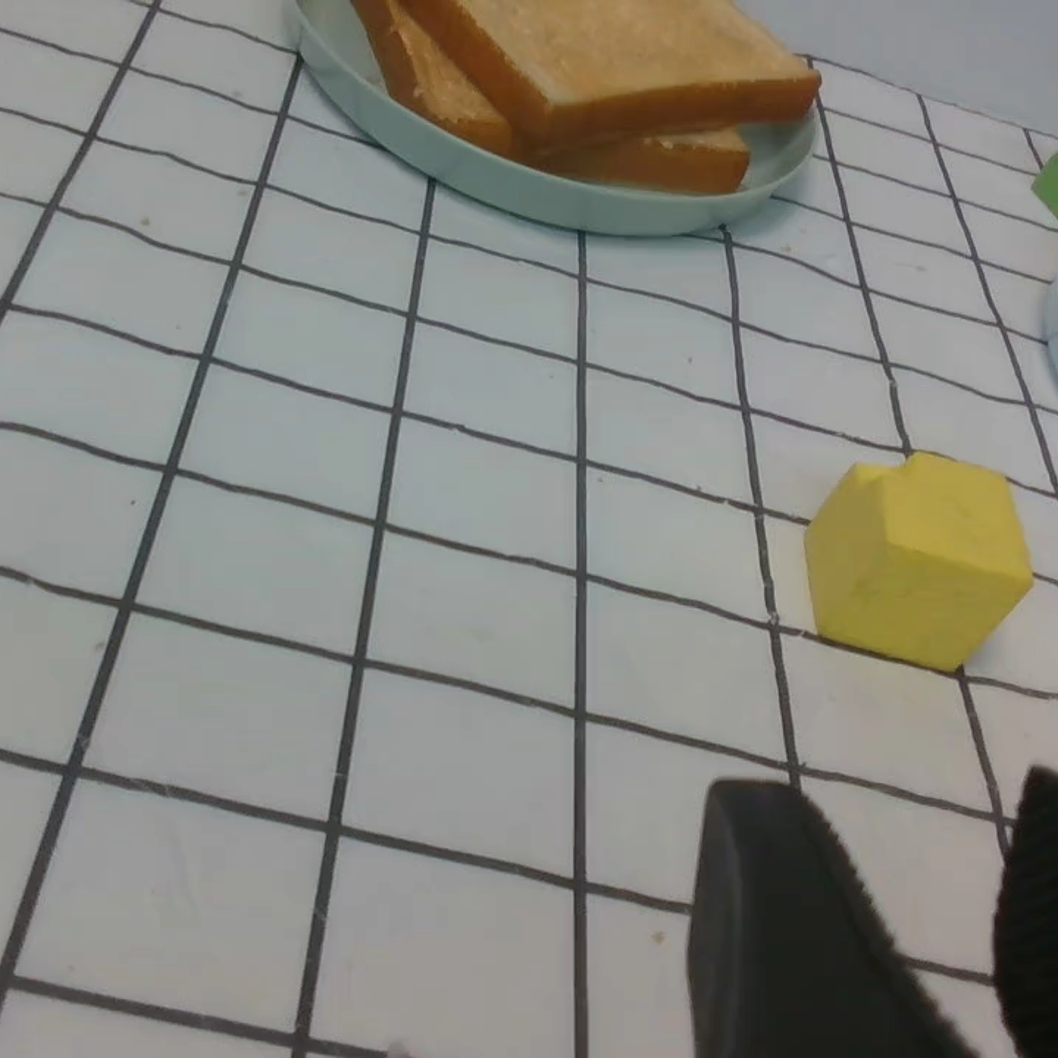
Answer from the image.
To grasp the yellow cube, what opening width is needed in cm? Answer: approx. 5.2 cm
